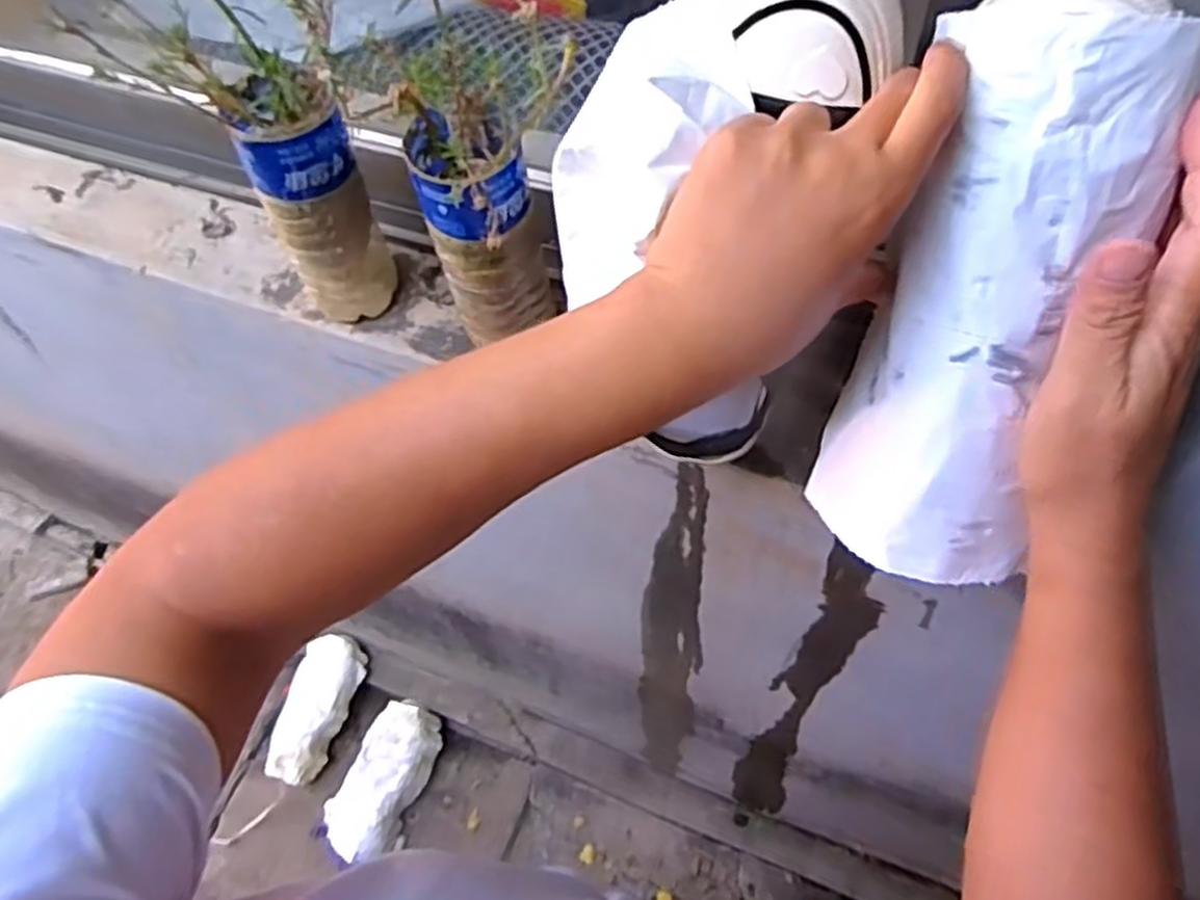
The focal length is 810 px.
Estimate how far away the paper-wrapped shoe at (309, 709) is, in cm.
147.4
